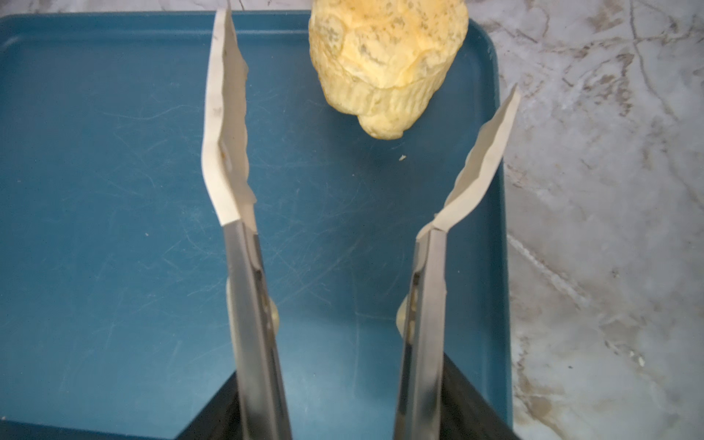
(1) Estimate how far from the lens the surface at (519, 377) is. In cm, please. Answer in JSON.
Solution: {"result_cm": 14.4}
(2) From the surface at (625, 389), how far is the surface at (454, 37)? In cm, please. Answer in JSON.
Solution: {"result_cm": 20.5}
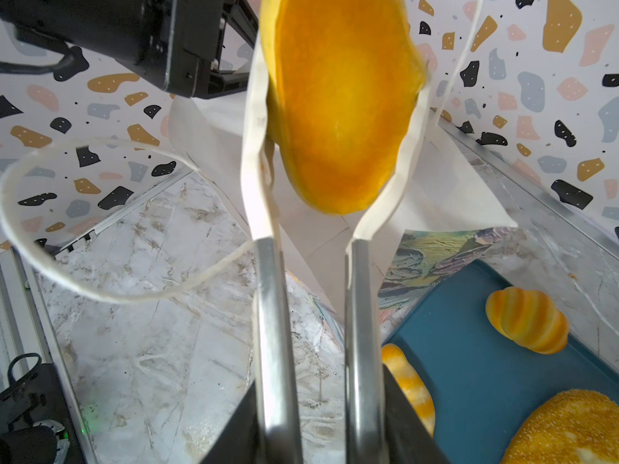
(3) Estimate how far from the lens the surface at (507, 310) is. In cm, please. Answer in JSON.
Solution: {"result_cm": 31.6}
(4) From the surface at (348, 255), how far is the surface at (562, 171)? In cm, please. Answer in JSON.
Solution: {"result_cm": 52.3}
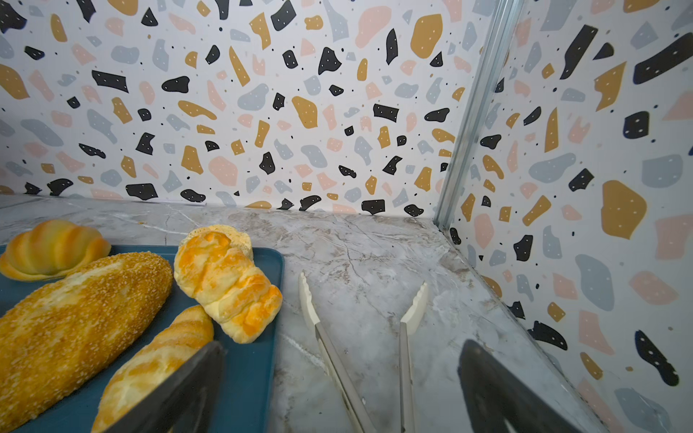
(5) Estimate how far from the lens the surface at (517, 156) is. In cm, please. Answer in JSON.
Solution: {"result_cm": 41.0}
(6) From the surface at (319, 108), how far is the surface at (76, 409)? In cm, please. Answer in JSON.
Solution: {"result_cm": 47.3}
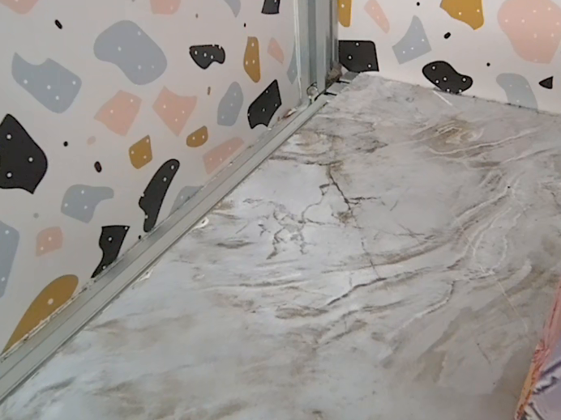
(7) Estimate how far from the lens the surface at (550, 74) is. In cm, please. Answer in JSON.
Solution: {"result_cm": 46.8}
(8) From the surface at (113, 91), how far is the surface at (469, 269)? In cm, please. Answer in JSON.
Solution: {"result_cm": 25.1}
